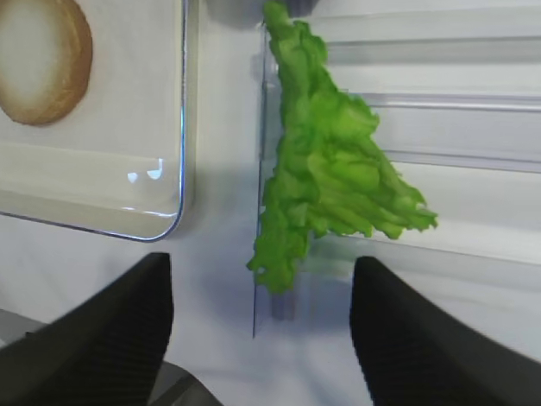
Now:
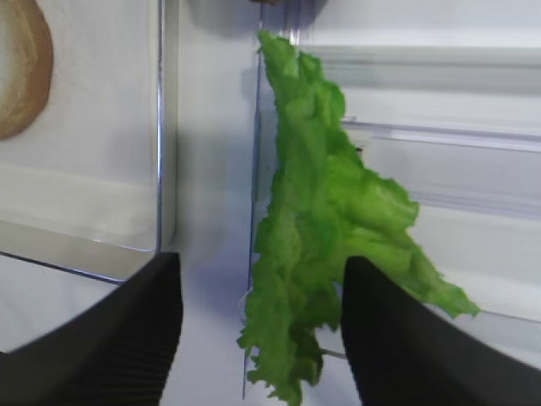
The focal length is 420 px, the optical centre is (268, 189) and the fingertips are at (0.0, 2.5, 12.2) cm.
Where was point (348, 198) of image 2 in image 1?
[329, 125]
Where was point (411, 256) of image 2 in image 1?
[378, 166]
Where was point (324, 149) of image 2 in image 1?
[311, 86]
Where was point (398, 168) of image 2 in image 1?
[384, 133]
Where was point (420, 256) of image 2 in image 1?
[385, 161]
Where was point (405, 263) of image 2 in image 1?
[375, 179]
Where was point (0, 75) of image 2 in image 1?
[48, 66]
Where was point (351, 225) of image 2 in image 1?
[333, 148]
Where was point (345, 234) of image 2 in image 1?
[330, 160]
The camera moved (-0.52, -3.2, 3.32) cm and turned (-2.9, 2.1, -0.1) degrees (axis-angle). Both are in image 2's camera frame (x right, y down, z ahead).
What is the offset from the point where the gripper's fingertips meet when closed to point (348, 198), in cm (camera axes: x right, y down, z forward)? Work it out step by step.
Match in image 1: (329, 125)
Lens distortion: small
Corrected for the turn = (329, 125) rotated by (2.9, -2.1, 0.1) degrees = (314, 104)
Disparity in y = 104 - 198 = -94 px
Pixels from centre = 104 - 189 = -85 px
Depth = (focal length * move down - pixels from centre * move ahead) / disparity = (420 * (-3.2) - (-85) * 3.32) / (-94) = (-1344 - (-282.2)) / (-94) = -1061.8 / (-94) = 11.3 cm
Right of the camera = (x - centre x) * depth / focal length = (348 - 268) * 11.3 / 420 = 2.2 cm
Down from the camera = (y - centre y) * depth / focal length = (198 - 189) * 11.3 / 420 = 0.2 cm
Offset = (right, down, depth) - fingertips = (2.2, 0.2, 11.3) - (0.0, 2.5, 12.2) = (2.2, -2.3, -0.9) cm
Between the fingers? no
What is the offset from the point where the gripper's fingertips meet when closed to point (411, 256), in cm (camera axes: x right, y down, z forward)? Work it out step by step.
Match in image 1: (378, 166)
Lens distortion: small
Corrected for the turn = (378, 166) rotated by (2.9, -2.1, 0.1) degrees = (362, 145)
Disparity in y = 145 - 256 = -111 px
Pixels from centre = 145 - 189 = -44 px
Depth = (focal length * move down - pixels from centre * move ahead) / disparity = (420 * (-3.2) - (-44) * 3.32) / (-111) = (-1344 - (-146.08)) / (-111) = -1197.92 / (-111) = 10.8 cm
Right of the camera = (x - centre x) * depth / focal length = (411 - 268) * 10.8 / 420 = 3.7 cm
Down from the camera = (y - centre y) * depth / focal length = (256 - 189) * 10.8 / 420 = 1.7 cm
Offset = (right, down, depth) - fingertips = (3.7, 1.7, 10.8) - (0.0, 2.5, 12.2) = (3.7, -0.8, -1.4) cm
Between the fingers? maybe
